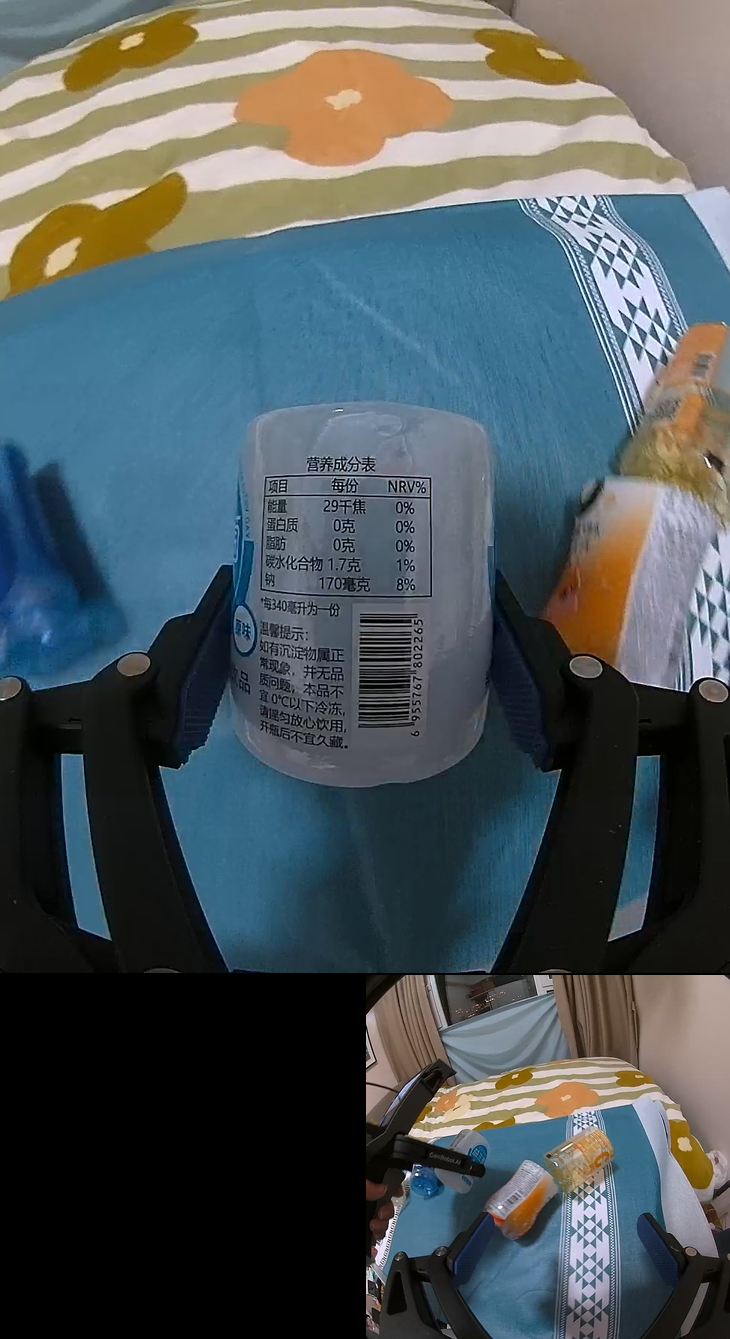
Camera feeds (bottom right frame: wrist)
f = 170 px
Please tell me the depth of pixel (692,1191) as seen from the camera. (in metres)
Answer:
About 0.121 metres
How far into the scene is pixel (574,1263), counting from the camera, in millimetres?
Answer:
About 169 millimetres
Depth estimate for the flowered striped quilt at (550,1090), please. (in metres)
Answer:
About 0.832 metres
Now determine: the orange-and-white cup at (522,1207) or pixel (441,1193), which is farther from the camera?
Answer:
Pixel (441,1193)
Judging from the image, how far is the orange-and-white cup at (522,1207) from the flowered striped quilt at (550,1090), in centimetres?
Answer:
About 76.3 centimetres
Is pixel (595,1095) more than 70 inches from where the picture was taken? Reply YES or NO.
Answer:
NO
